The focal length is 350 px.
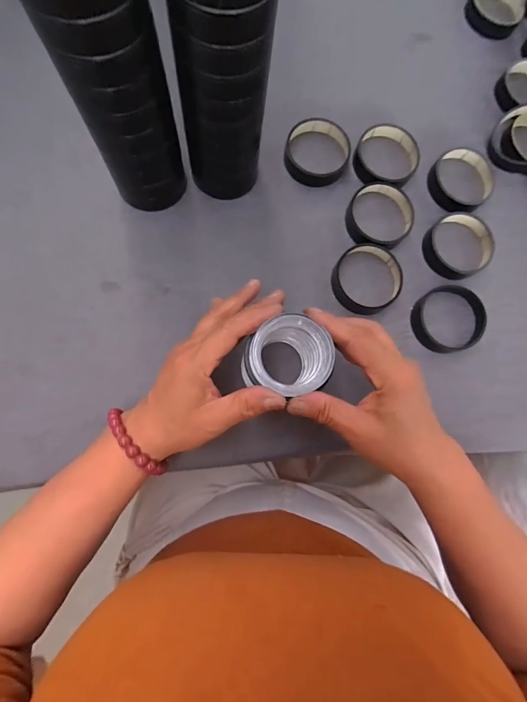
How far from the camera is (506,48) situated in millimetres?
430

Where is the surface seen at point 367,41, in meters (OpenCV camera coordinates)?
(0.120, -0.359, 0.410)

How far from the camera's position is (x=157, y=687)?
173mm

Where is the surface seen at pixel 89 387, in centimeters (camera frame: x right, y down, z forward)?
(-16.4, 3.5, 33.3)

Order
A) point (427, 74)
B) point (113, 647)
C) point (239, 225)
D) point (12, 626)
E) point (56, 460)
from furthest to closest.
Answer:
point (427, 74) → point (239, 225) → point (56, 460) → point (12, 626) → point (113, 647)

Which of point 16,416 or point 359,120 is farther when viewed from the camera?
point 359,120

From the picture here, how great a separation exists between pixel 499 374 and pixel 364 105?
33.2 cm

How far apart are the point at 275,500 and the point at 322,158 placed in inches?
14.64

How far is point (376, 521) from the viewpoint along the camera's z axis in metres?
0.43

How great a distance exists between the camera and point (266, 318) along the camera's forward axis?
0.26 meters

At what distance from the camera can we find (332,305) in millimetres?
362

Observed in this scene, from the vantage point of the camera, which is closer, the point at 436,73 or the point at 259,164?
the point at 259,164

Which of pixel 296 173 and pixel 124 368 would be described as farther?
pixel 296 173

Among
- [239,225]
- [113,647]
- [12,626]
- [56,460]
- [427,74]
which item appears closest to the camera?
[113,647]

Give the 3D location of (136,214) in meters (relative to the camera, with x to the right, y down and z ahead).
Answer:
(-0.129, -0.140, 0.362)

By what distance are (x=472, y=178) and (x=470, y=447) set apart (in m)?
0.29

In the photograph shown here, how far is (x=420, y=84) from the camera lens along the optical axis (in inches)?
16.31

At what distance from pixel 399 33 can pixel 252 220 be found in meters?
0.29

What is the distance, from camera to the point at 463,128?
407 millimetres

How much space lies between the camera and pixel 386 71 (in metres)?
0.41

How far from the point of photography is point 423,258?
377 mm

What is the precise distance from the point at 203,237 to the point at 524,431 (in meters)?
0.38

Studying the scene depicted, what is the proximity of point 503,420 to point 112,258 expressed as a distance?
1.370 ft
